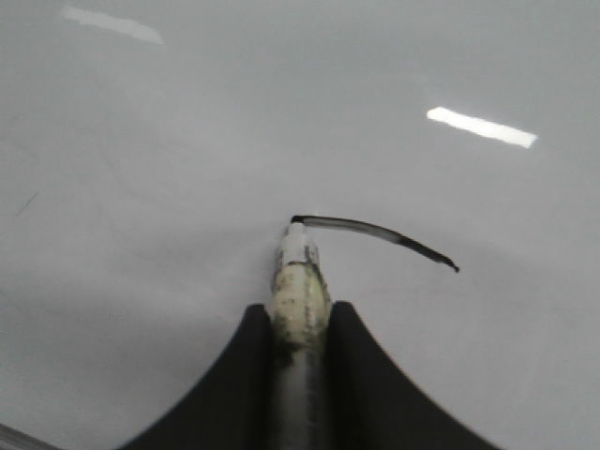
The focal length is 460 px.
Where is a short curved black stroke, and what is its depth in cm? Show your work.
Location: (375, 231)
Endpoints: (301, 214), (450, 258)
Span in the image = √((450 - 301)² + (258 - 214)²) = 155 px
Actual span ≈ 5.9 cm
Distance from the camera = focal length · actual span / span in the image = 460 · 5.9 / 155 = 17.5 cm
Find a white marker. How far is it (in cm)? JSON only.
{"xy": [301, 280], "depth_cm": 13.0}
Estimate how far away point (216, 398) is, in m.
0.07
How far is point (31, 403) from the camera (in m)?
0.23
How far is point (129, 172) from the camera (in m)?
0.19
